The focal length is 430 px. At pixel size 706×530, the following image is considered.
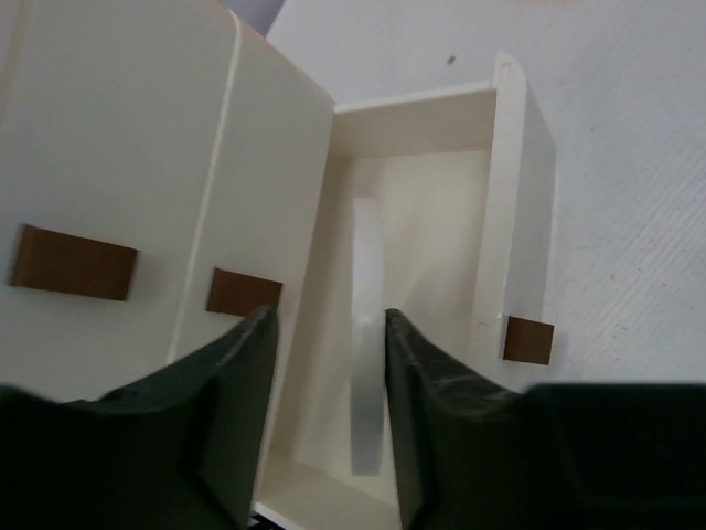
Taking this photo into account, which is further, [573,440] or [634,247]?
[634,247]

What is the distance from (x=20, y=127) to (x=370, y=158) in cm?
22.6

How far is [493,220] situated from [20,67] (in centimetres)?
18.7

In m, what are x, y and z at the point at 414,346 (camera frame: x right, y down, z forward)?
(0.017, 0.019, 0.106)

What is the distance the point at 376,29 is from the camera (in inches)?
14.02

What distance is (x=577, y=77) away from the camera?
0.258 m

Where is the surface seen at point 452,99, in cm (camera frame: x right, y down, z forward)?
(5.5, -8.7, 22.1)

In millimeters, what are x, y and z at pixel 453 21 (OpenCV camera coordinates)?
(80, -181, 314)

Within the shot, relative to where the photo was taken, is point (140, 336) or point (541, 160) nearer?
point (140, 336)

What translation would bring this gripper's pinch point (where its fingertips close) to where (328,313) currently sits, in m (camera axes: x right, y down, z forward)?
(-0.007, 0.016, 0.179)

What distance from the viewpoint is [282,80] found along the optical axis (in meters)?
0.223

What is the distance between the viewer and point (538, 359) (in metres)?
0.205

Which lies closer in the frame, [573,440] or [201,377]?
[573,440]

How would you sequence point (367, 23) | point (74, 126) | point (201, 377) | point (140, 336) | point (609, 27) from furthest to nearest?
point (367, 23) > point (609, 27) > point (140, 336) > point (74, 126) > point (201, 377)

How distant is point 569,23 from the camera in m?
0.266

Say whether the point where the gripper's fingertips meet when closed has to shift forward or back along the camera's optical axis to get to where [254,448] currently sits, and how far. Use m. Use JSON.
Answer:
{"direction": "back", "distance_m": 0.043}

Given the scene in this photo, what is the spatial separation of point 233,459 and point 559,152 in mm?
251

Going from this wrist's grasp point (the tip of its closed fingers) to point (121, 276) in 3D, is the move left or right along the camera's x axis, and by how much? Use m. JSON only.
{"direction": "left", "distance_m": 0.077}

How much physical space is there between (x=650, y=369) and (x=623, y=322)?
25 millimetres

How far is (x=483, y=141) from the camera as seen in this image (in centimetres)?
26.9

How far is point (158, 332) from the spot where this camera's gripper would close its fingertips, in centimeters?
8.0

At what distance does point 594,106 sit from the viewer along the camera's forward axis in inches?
9.81

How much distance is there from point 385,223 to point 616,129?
15.1cm

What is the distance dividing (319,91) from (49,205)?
156 mm

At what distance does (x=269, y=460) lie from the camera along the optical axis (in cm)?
29.9

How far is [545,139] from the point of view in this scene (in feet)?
0.780

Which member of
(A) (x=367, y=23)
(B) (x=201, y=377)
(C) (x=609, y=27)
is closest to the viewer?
(B) (x=201, y=377)
